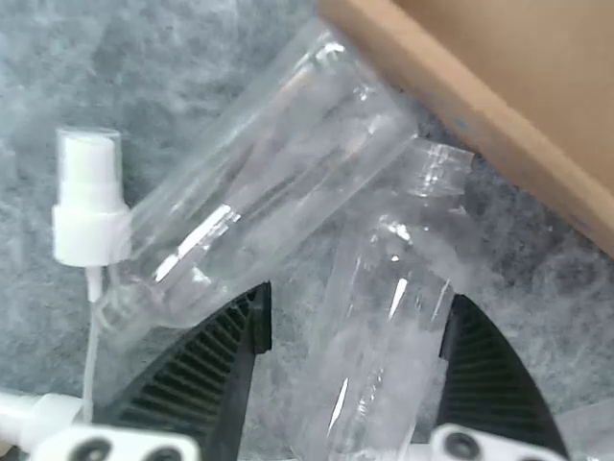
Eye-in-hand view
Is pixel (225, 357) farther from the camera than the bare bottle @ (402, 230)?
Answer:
No
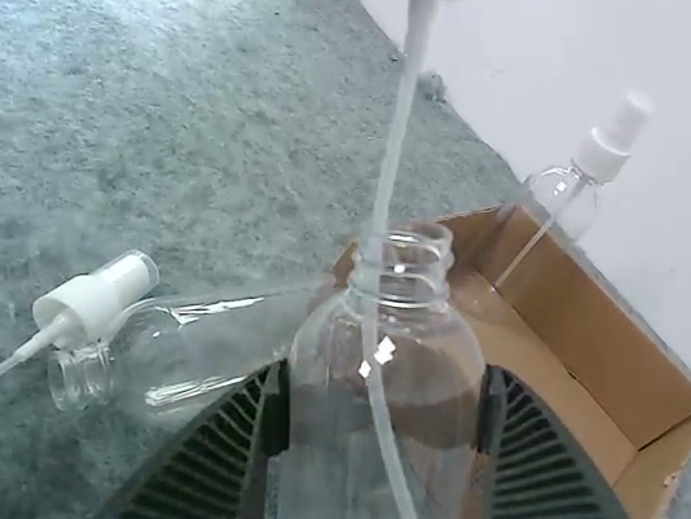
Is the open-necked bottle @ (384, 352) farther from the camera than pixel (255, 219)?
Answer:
No
